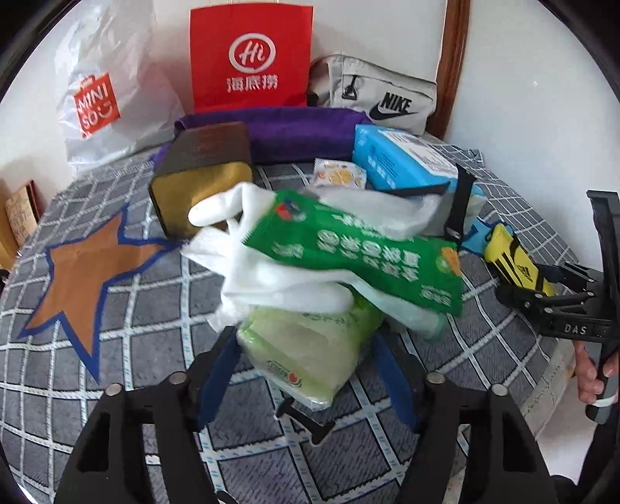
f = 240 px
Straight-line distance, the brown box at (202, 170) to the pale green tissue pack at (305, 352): 13.3 cm.
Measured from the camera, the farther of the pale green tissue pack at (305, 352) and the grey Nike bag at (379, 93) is the grey Nike bag.
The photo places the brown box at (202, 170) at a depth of 14.2 cm.
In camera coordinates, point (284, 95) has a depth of 37.5 cm.
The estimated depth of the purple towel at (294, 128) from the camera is 37.2 cm.
